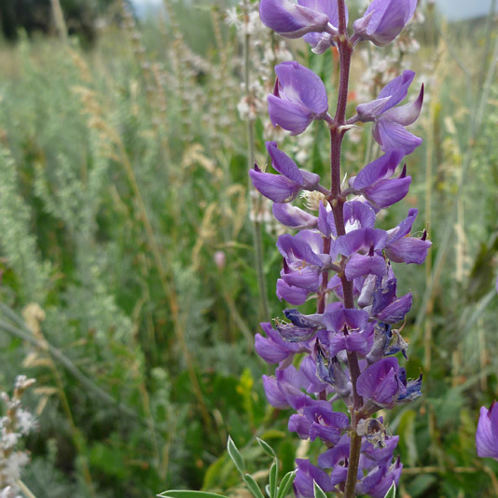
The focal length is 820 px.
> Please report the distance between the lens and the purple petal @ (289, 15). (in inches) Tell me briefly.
7.8 inches or so.
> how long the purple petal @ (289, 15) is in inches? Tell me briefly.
0.7 inches.
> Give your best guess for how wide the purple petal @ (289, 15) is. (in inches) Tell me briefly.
roughly 0.3 inches
